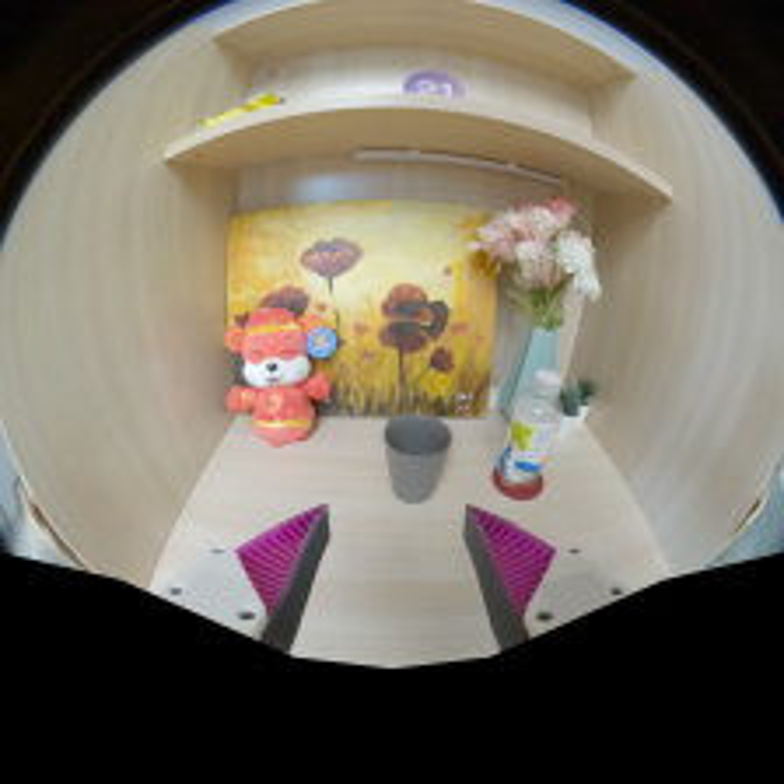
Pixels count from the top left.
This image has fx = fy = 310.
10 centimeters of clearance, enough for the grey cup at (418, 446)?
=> Yep.
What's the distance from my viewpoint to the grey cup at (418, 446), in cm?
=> 43.7 centimeters.
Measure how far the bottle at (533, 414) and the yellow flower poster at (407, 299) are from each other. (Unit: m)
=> 0.286 meters.
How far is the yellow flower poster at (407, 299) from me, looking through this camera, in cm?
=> 51.2 centimeters.
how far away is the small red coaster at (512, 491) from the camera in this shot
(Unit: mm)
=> 422 millimeters.
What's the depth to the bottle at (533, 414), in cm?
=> 36.3 centimeters.
